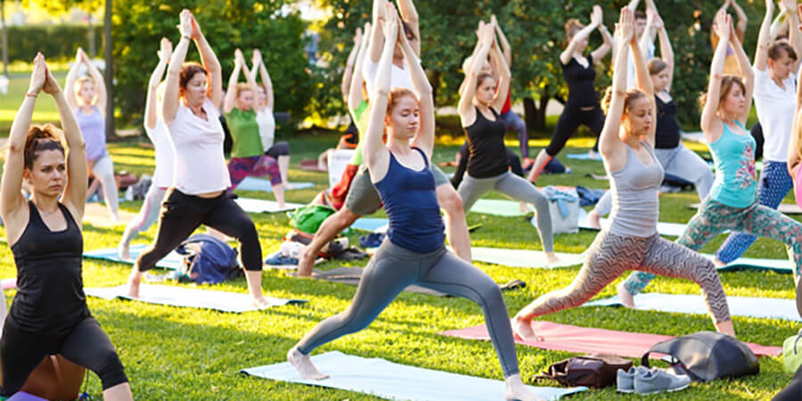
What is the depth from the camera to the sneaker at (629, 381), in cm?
512.9
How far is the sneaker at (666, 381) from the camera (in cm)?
508.6
